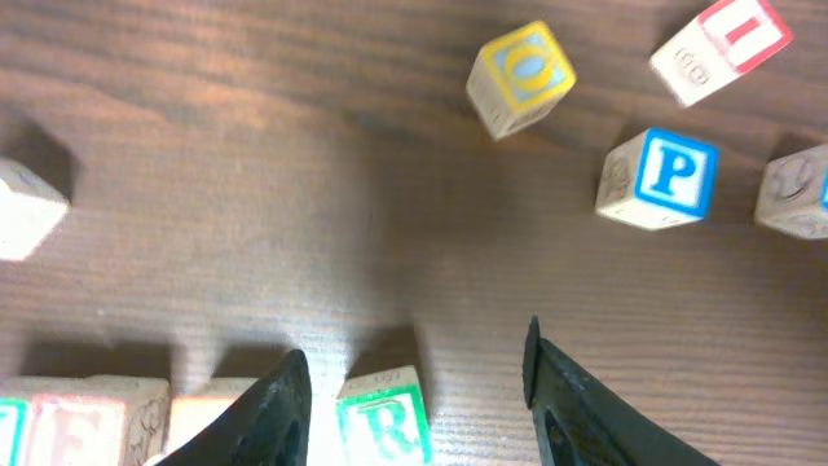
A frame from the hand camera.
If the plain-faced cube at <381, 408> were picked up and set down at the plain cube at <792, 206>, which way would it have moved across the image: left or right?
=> right
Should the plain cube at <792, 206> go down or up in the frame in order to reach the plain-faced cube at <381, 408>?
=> down
